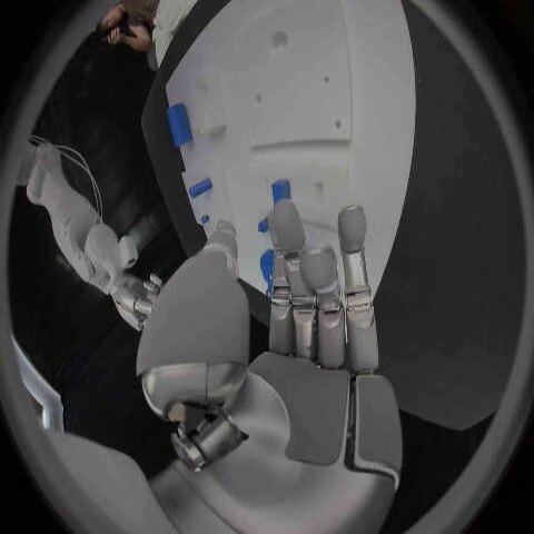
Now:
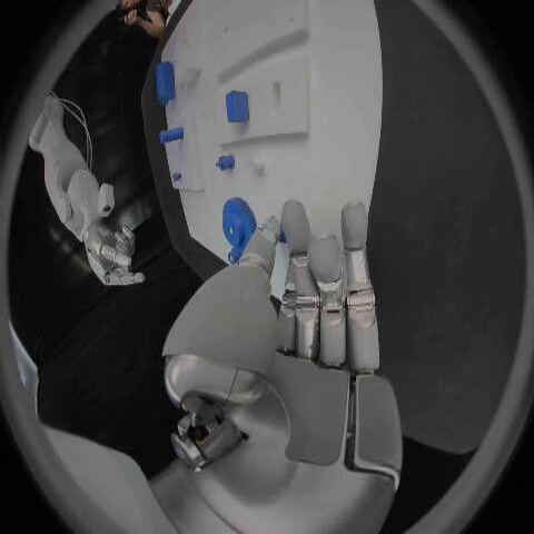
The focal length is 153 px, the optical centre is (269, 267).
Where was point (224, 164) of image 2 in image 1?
[264, 228]
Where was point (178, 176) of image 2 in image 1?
[206, 218]
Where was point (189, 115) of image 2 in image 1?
[217, 169]
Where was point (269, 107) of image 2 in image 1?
[313, 199]
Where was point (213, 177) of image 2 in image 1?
[247, 230]
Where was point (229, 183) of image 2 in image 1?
[266, 239]
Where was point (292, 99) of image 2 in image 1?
[334, 200]
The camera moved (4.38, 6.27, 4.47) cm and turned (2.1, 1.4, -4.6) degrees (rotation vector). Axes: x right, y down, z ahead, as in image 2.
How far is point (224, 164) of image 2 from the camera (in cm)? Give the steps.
Same point in image 1: (264, 228)
Lens distortion: too large to triangulate
Depth by eye ~ 15.5 cm
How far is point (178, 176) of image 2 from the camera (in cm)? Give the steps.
Same point in image 1: (206, 218)
Lens distortion: too large to triangulate
Depth by eye ~ 23.1 cm
